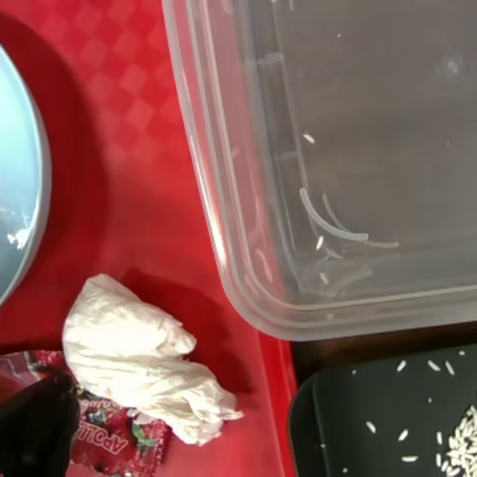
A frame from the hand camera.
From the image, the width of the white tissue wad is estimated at 4.2 centimeters.
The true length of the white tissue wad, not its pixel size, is 8.6 centimeters.
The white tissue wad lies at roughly 18.0 centimeters from the camera.
